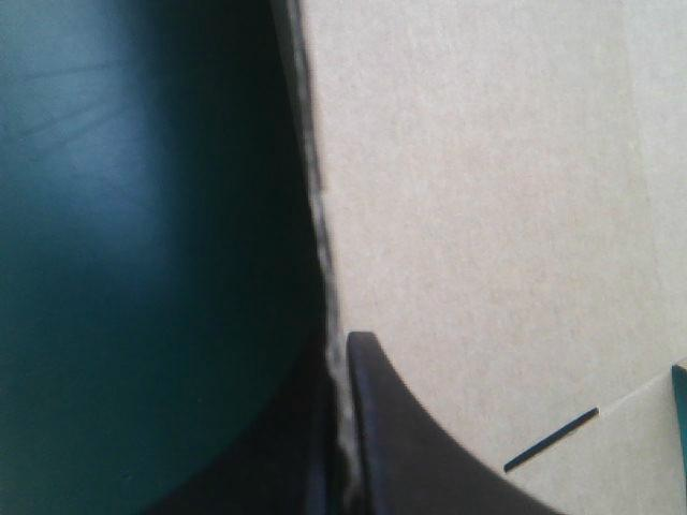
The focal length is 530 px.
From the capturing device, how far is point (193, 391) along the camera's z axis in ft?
0.552

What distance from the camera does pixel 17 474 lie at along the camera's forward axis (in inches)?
5.90

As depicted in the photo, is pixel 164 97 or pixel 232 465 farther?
pixel 164 97

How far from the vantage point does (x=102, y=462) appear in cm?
15.9

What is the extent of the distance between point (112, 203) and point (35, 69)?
0.040 m

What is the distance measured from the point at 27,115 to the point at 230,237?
6.5 cm

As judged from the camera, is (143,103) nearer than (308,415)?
No

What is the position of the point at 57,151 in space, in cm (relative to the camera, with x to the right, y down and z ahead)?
(-7.8, -2.2, 14.8)

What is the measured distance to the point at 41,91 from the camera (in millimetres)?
146

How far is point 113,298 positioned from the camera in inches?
6.17

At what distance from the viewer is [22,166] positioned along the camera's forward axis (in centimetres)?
14.5

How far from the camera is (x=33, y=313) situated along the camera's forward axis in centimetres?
14.9

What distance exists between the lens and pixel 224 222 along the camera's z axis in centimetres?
16.9

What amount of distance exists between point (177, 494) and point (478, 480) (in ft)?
0.118

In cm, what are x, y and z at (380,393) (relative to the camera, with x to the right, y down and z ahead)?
(0.7, 2.7, 8.9)

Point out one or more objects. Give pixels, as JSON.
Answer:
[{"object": "tray floor", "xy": [483, 215]}]
